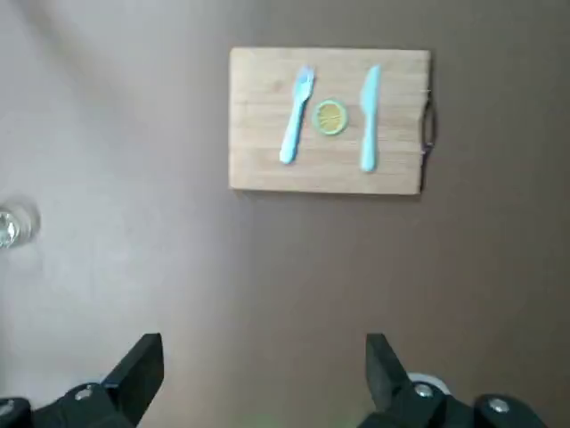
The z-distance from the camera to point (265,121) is 0.60m.
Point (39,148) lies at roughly 0.64m from the camera.
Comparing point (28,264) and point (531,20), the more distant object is point (28,264).
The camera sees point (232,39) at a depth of 0.60m.
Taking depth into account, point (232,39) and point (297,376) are 0.63m apart.
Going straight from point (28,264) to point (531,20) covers 1.01m.
